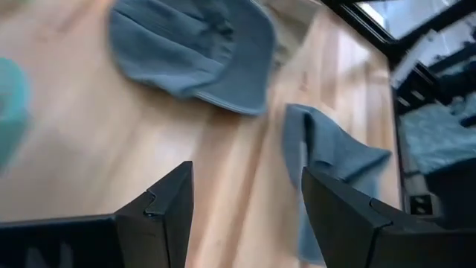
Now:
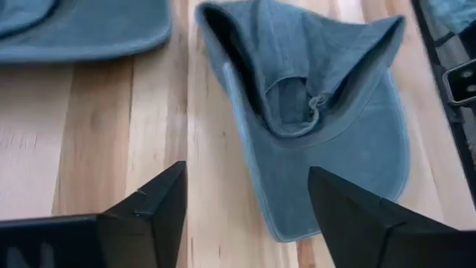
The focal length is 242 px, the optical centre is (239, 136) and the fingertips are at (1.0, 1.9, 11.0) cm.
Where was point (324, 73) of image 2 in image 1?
[339, 166]
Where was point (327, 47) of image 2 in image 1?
[345, 151]
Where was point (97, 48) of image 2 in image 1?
[232, 104]
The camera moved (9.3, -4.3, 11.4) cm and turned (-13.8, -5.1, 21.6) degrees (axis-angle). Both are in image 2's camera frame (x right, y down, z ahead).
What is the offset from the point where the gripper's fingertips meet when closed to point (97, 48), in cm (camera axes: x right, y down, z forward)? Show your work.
Match in image 1: (232, 104)
Lens distortion: small
Corrected for the turn = (232, 104) rotated by (13.8, 5.1, -21.6) degrees = (230, 44)
Shift in x = 230 − 97 = 133 px
Pixels from centre = 230 − 239 = -9 px
Depth = (focal length × move right − pixels from centre × move ahead) ÷ shift = (242 × 9.3 − (-9) × 11.4) ÷ 133 = (2250.6 − (-102.6)) ÷ 133 = 2353.2 ÷ 133 = 17.7 cm
Right of the camera ≈ -10.6 cm
Down from the camera ≈ -6.5 cm
From the fingertips = (right, down, depth) − fingertips = (-10.6, -6.5, 17.7) − (1.0, 1.9, 11.0) = (-11.6, -8.4, 6.7) cm
Is that point where the fingertips would close? no
